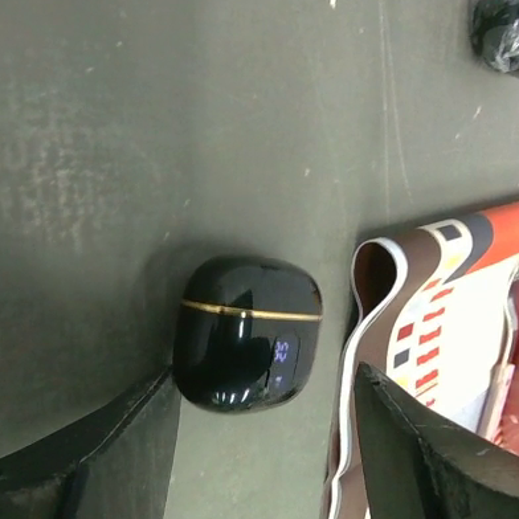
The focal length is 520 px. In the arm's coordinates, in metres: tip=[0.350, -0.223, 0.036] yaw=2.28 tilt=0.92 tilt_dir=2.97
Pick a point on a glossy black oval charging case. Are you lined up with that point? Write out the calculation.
Glossy black oval charging case: pixel (249, 317)
Where the gripper would land, going straight down: (264, 378)
Error right in the image ≈ -0.007 m
Error up in the image ≈ 0.021 m
Image right, in the arm's axes = (cos(yaw), sin(yaw)) = (cos(2.28), sin(2.28)) = (-0.651, 0.759)
Image up, in the arm's axes = (-sin(yaw), cos(yaw)) = (-0.759, -0.651)
Move = error right × image right + error up × image up = -0.007 × (-0.651, 0.759) + 0.021 × (-0.759, -0.651) = (-0.011, -0.019) m
Goal = tip + move = (0.350, -0.223) + (-0.011, -0.019) = (0.339, -0.242) m
Length of the move = √((-0.011)² + (-0.019)²) = 0.022 m
Lined up (within 0.02 m)? 0.022 ≥ 0.02, so no
